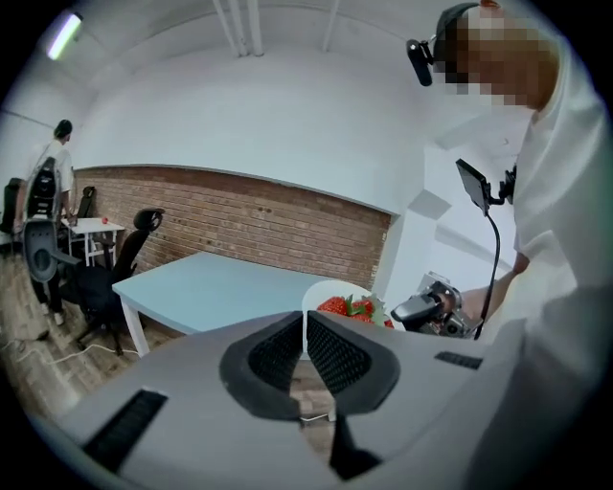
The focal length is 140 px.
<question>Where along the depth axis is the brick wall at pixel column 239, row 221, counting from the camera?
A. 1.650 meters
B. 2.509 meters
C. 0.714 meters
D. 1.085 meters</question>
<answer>D</answer>
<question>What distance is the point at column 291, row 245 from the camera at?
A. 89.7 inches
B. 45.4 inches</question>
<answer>B</answer>
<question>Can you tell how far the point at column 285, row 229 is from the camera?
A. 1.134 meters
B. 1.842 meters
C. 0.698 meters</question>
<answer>A</answer>
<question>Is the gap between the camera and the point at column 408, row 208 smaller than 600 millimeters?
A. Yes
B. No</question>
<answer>B</answer>
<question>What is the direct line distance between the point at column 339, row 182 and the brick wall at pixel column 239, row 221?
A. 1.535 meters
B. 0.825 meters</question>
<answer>B</answer>
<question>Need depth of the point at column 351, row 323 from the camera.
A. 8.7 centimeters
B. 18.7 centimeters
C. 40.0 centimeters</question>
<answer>A</answer>
